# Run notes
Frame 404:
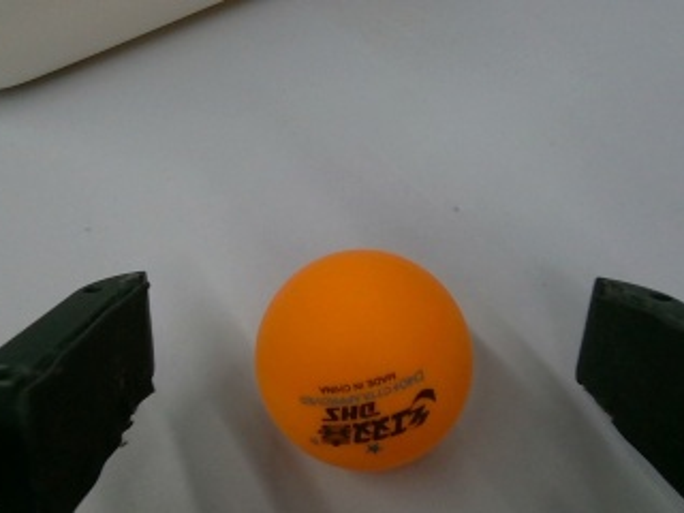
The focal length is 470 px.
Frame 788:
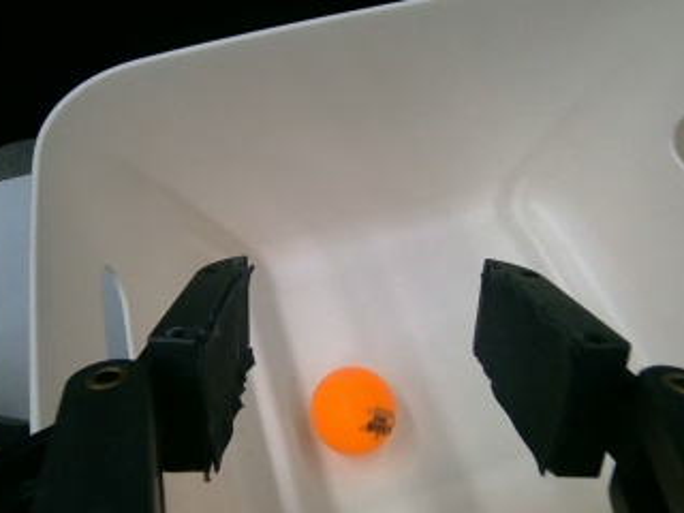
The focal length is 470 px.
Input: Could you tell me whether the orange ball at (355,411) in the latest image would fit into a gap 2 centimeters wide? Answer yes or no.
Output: No
